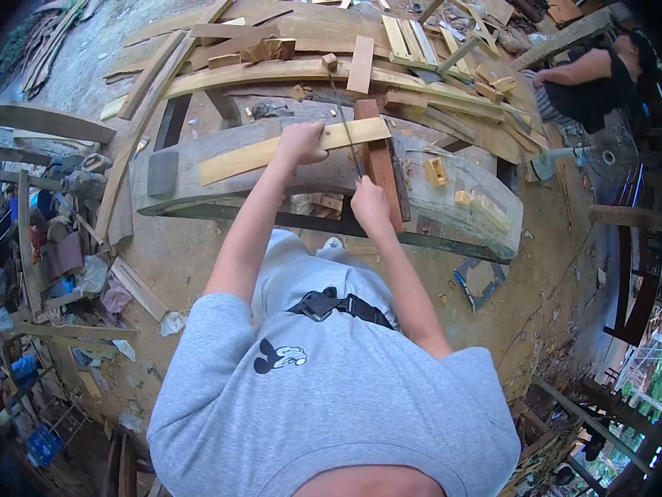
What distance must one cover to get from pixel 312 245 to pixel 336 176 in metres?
0.798

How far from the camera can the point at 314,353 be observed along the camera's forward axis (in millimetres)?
231

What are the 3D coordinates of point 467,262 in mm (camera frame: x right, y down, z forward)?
(842, 79, 1416)

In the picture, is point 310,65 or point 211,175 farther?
point 310,65

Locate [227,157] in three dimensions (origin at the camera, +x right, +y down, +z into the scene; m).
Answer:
(-0.191, -0.169, 0.423)

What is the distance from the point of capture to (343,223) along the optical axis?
58.2 centimetres

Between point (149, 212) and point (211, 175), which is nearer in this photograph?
point (211, 175)

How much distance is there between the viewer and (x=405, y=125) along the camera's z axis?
1.223 meters

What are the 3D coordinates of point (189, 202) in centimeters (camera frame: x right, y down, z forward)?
(-31.8, -10.6, 50.4)

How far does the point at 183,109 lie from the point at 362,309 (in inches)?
28.66

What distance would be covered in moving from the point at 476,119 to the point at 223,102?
3.158ft

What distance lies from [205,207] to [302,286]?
32.4cm

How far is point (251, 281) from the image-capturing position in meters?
0.311

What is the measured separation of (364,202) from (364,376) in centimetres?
27.9

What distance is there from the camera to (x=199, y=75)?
49.3 cm

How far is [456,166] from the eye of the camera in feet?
1.820

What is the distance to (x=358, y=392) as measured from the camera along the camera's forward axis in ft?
0.632

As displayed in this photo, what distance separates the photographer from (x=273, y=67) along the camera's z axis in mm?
512

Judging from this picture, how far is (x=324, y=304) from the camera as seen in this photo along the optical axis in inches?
13.87

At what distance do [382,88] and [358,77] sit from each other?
8.0 centimetres
